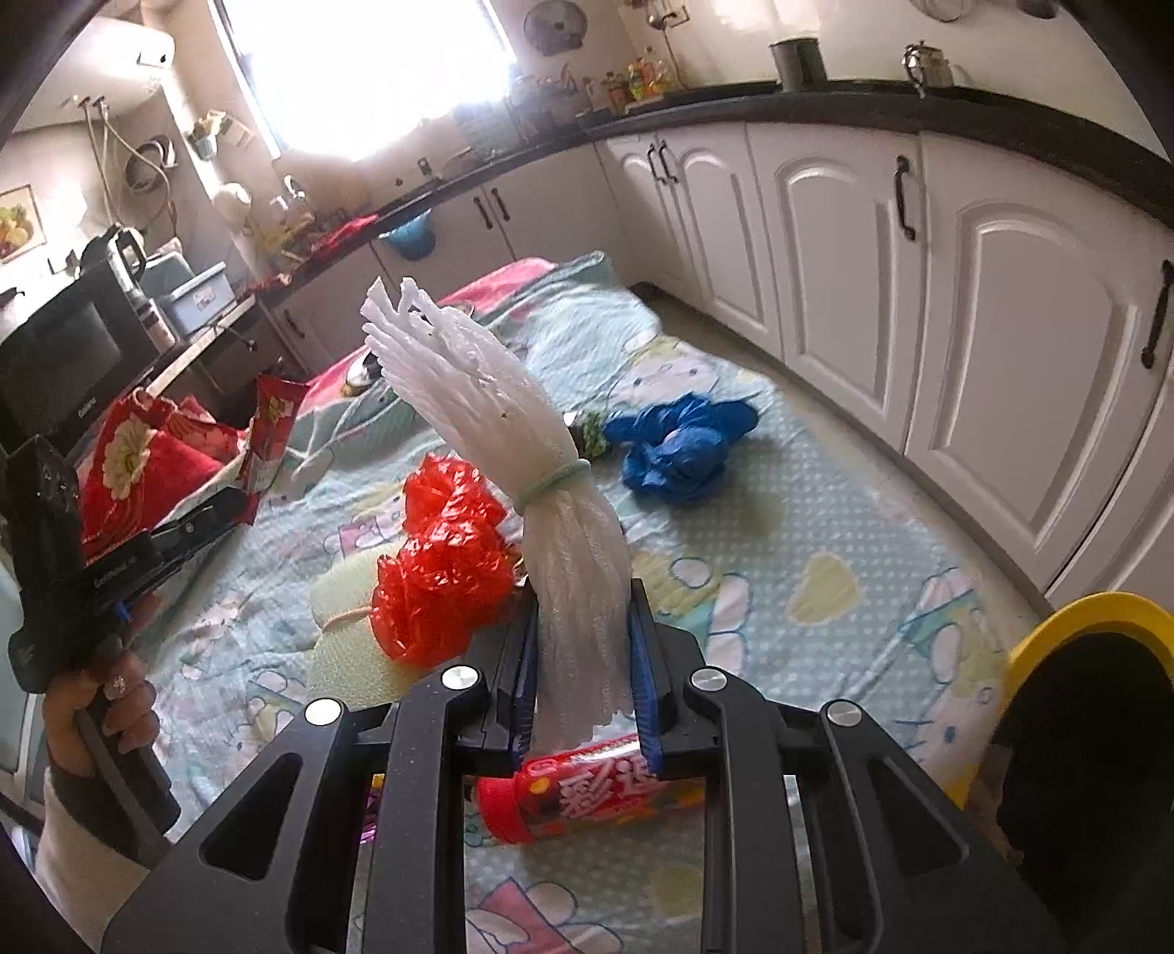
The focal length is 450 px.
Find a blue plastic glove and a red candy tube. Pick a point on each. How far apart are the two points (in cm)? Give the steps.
Blue plastic glove: at (682, 442), depth ≈ 22.6 cm
Red candy tube: at (552, 796), depth ≈ 12.9 cm
Offset across the image ≈ 14.4 cm
Depth offset = 22.6 − 12.9 = 9.7 cm
Straight-line distance = √(offset across the image² + depth offset²) = √(14.4² + 9.7²) = 17.4 cm
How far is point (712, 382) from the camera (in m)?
0.290
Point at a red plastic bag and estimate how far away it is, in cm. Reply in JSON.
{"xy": [446, 584], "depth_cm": 18.0}
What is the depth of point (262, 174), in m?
1.211
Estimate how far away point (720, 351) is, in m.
1.261
